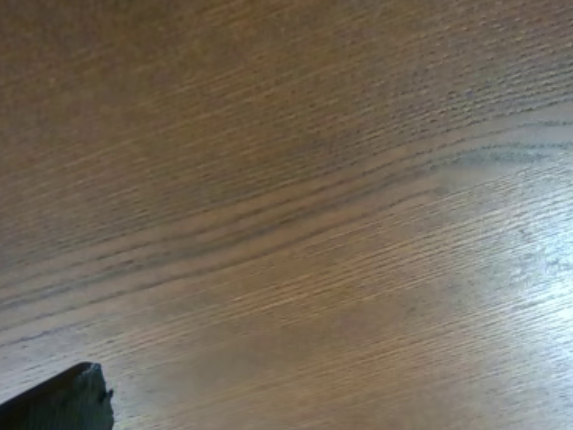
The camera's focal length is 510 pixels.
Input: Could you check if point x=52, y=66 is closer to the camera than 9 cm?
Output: Nope.
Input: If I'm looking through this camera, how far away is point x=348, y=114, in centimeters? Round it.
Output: It's 21 cm away.
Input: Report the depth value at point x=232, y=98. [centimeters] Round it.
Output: Estimated at 21 cm.
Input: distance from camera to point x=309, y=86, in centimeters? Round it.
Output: Estimated at 21 cm.
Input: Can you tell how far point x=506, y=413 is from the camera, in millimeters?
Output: Maybe 264 mm.
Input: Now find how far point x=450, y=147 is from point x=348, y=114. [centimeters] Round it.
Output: About 5 cm.
